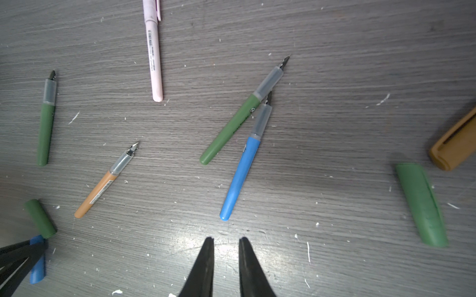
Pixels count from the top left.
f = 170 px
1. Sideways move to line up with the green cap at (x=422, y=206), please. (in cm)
right by 14.0 cm
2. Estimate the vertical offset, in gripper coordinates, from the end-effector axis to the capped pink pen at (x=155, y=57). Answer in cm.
up by 9.1 cm
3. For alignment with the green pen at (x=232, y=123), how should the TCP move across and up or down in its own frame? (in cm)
right by 0.1 cm / up by 3.8 cm
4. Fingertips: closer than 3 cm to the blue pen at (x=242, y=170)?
no
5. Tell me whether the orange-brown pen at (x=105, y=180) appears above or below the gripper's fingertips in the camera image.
above
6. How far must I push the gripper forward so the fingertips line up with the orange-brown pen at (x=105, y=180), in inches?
around 3.8 in
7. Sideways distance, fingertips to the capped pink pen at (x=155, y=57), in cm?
left by 8.3 cm
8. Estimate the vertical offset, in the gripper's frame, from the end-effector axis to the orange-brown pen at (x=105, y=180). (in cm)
down by 2.8 cm
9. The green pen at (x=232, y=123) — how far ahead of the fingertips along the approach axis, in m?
around 0.091 m
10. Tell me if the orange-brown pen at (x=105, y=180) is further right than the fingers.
no
